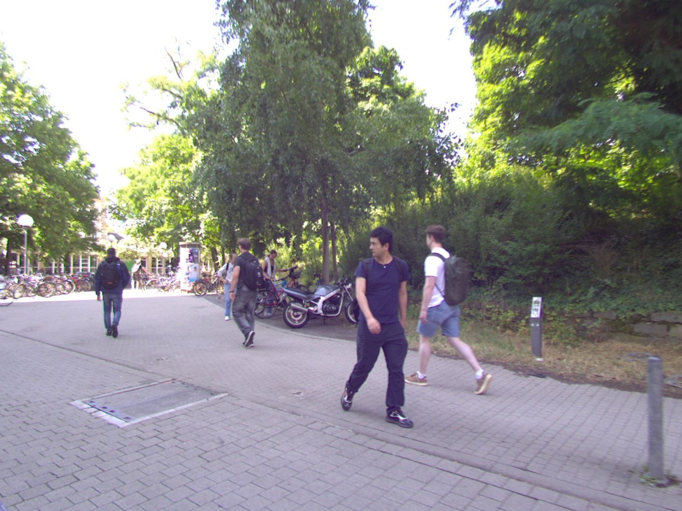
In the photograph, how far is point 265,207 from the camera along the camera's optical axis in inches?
444

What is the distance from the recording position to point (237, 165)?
11.2 metres

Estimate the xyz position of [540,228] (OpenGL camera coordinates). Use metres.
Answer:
(3.45, 0.46, -7.94)

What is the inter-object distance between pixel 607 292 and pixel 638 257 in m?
1.06

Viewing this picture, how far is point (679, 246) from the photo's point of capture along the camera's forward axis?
7484 mm

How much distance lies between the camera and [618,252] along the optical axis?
7.97 m

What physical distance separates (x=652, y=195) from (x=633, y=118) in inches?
176

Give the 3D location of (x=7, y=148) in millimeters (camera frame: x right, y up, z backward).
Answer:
(-21026, 6544, -28008)

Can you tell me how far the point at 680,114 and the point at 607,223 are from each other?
3630 millimetres

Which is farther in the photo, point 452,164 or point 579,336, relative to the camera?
point 452,164

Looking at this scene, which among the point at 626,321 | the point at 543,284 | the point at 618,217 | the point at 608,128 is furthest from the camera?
the point at 618,217

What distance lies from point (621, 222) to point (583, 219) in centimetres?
61

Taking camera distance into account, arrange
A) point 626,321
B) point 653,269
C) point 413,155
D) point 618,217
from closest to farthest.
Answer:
point 626,321 < point 653,269 < point 618,217 < point 413,155

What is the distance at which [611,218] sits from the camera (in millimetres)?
8458

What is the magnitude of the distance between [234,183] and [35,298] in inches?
565

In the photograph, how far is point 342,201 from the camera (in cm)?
1131

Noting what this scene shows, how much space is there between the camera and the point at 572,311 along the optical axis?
730 centimetres

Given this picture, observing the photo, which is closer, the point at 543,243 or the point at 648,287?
the point at 648,287

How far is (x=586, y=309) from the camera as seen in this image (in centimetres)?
718

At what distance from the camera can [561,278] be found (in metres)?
8.21

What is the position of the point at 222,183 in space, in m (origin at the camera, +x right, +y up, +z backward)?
(-2.83, 1.67, -10.77)

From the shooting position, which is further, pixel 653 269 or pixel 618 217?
pixel 618 217

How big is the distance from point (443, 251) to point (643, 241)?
5337 mm
